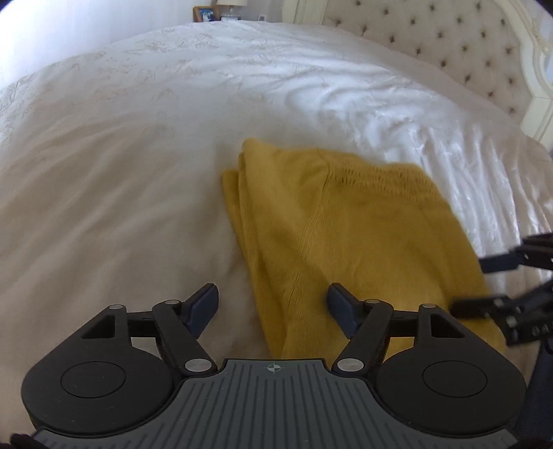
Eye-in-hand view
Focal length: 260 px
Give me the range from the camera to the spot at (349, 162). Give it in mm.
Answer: roughly 209 millimeters
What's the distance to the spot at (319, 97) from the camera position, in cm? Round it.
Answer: roughly 38 centimeters
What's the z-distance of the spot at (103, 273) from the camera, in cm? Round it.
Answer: roughly 13 centimeters
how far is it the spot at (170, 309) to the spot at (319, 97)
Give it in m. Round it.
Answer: roughly 0.40 meters
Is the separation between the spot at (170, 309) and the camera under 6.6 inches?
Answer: yes
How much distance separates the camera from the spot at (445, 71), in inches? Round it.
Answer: roughly 37 inches
